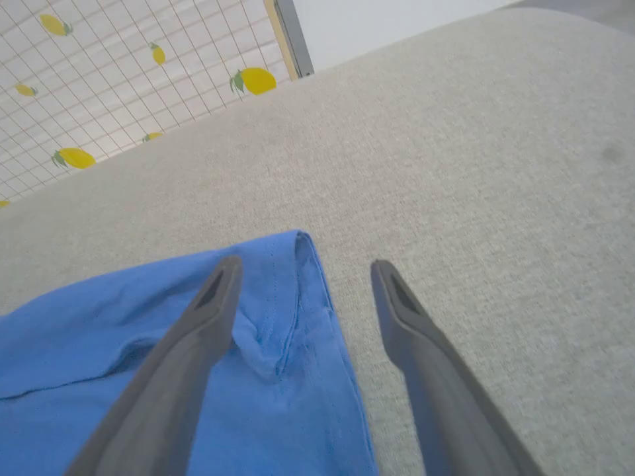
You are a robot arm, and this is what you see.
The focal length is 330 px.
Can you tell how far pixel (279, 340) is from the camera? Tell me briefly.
Close to 6.8 inches.
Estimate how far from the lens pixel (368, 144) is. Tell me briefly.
Close to 10.6 inches.
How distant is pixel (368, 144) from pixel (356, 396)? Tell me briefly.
Just about 7.6 inches.
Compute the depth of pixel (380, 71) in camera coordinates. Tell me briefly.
14.0 inches or so.
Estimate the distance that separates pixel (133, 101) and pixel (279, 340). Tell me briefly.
Straight line: 36.3 inches.
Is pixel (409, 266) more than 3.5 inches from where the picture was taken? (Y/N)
Y
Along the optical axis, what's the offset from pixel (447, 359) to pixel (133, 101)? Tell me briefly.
My estimate is 30.2 inches.
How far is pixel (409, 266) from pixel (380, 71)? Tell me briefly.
Close to 10.1 inches.
